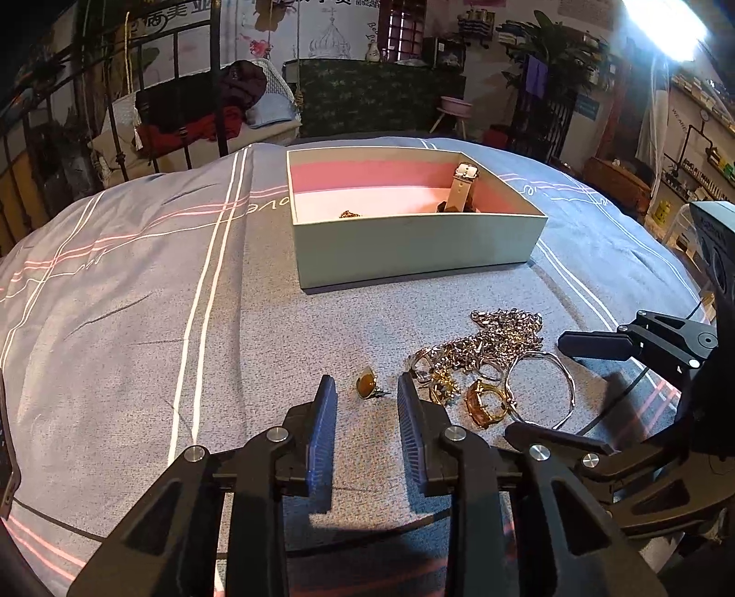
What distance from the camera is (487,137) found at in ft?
5.700

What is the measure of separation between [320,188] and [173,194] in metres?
0.224

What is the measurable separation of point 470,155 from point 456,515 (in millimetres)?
505

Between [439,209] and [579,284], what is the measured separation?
156mm

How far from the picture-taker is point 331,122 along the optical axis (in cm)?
203.2

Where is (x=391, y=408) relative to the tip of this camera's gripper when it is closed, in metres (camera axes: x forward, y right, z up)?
(-0.004, 0.012, -0.012)

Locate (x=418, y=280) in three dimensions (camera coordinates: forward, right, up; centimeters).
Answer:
(19.2, 3.5, 2.0)

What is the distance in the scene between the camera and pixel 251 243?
21.9 cm

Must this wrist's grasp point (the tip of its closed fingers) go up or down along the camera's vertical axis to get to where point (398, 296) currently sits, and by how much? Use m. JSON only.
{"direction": "up", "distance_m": 0.043}

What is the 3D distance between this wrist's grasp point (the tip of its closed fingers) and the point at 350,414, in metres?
0.017

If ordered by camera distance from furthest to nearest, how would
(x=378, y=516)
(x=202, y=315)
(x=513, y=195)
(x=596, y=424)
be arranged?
1. (x=513, y=195)
2. (x=202, y=315)
3. (x=596, y=424)
4. (x=378, y=516)

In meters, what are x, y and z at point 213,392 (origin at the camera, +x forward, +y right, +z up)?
(0.129, -0.081, -0.044)

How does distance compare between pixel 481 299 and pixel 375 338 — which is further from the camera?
pixel 481 299

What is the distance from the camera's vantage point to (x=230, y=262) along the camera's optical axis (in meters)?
0.209

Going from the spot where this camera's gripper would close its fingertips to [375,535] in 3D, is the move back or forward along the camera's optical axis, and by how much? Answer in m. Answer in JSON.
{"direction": "back", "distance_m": 0.047}

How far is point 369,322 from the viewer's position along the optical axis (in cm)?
16.3

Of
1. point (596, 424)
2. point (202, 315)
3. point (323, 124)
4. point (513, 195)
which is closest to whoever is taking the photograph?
point (596, 424)

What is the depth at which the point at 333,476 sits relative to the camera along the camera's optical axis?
10.2 cm

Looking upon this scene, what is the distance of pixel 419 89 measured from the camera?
7.007 ft

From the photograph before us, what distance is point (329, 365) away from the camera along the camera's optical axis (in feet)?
0.469

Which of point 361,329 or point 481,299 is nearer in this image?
point 361,329

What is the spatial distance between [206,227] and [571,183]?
0.616m

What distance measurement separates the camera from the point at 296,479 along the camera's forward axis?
0.199 ft

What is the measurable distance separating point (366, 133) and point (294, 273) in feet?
8.422

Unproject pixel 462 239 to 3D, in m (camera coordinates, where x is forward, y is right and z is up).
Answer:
(0.183, 0.065, 0.048)

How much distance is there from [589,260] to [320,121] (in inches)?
95.12

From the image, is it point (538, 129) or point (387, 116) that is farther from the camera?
point (387, 116)
